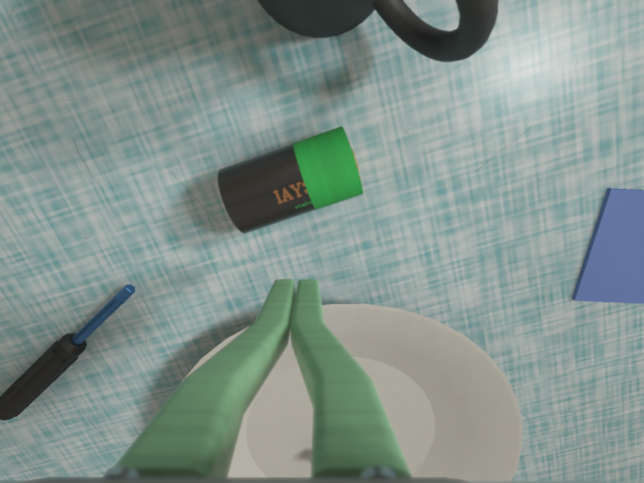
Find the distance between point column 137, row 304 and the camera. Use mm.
206mm.
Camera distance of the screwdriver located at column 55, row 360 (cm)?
20.0cm.
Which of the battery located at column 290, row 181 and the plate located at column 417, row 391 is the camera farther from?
The plate.
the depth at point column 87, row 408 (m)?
0.230m.
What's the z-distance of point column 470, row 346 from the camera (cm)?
19.2cm.
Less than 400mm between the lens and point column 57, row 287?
Yes.
